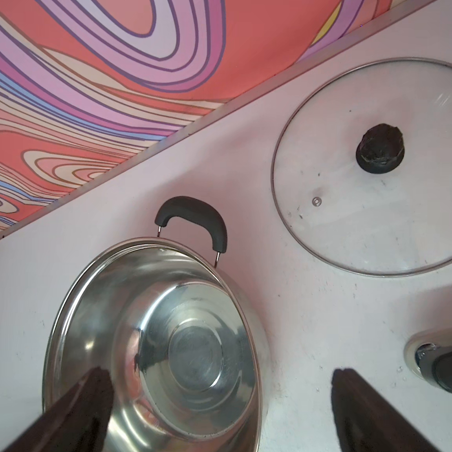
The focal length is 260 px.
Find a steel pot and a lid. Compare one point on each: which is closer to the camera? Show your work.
Steel pot: at (156, 318), depth ≈ 38.8 cm
Lid: at (399, 156), depth ≈ 27.4 cm
Compare the depths: 27.4 < 38.8
Closer: lid
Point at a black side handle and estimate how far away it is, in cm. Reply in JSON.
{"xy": [185, 207], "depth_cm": 26.1}
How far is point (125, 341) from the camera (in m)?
0.39
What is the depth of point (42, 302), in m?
0.50
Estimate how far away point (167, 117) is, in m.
0.46
